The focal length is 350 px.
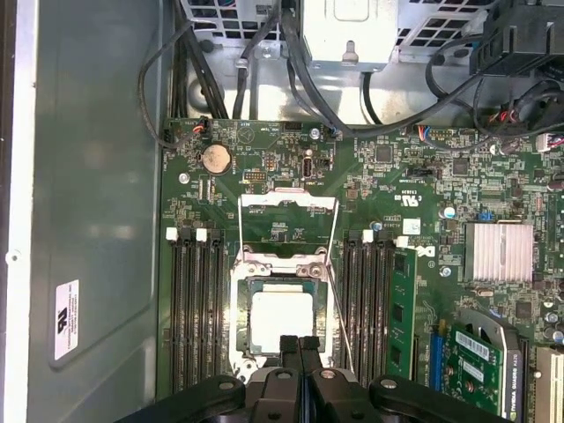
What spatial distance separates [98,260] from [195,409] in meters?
0.109

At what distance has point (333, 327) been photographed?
0.256 m

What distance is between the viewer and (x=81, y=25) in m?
0.148

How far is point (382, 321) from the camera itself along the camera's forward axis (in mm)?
256

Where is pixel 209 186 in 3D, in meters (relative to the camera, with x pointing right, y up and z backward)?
(-0.052, 0.021, -0.256)

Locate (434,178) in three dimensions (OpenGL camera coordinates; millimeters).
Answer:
(115, 28, -259)

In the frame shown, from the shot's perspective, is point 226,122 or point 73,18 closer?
point 73,18

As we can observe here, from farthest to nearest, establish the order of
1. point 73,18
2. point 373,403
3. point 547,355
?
point 547,355, point 73,18, point 373,403

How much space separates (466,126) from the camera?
274mm

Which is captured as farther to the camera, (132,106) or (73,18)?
(132,106)

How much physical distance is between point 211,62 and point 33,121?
0.192 metres

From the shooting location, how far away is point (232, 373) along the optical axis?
25.6 cm

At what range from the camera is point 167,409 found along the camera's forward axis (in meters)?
0.091

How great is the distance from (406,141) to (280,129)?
94mm

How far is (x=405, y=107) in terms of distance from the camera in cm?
27.3

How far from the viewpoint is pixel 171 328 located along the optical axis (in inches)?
9.91

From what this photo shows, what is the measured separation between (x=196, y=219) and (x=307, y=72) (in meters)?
0.129
